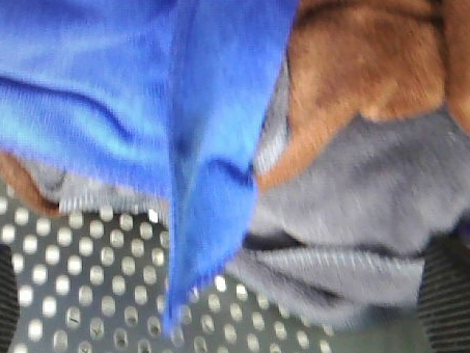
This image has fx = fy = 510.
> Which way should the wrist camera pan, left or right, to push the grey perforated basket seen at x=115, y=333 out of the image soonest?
right
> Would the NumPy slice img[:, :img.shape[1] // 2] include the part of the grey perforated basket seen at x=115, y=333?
yes
